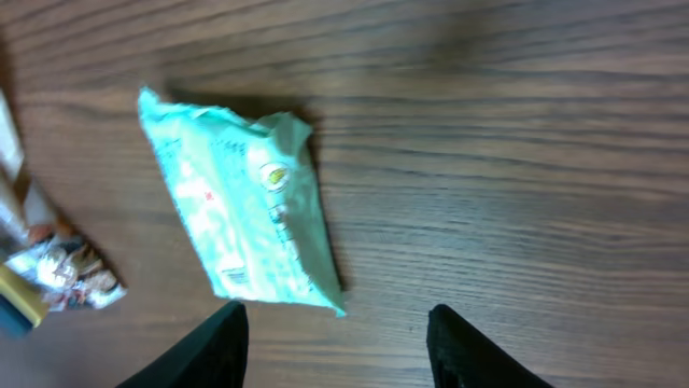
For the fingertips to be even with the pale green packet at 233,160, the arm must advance 0.056 m.
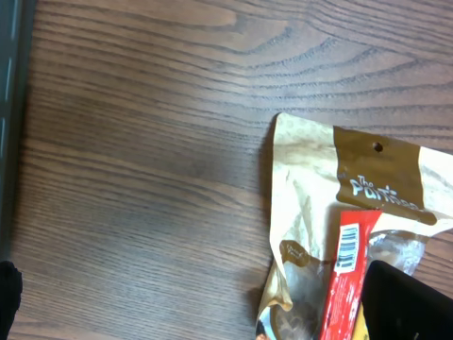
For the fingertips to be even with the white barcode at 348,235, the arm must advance 0.088 m.
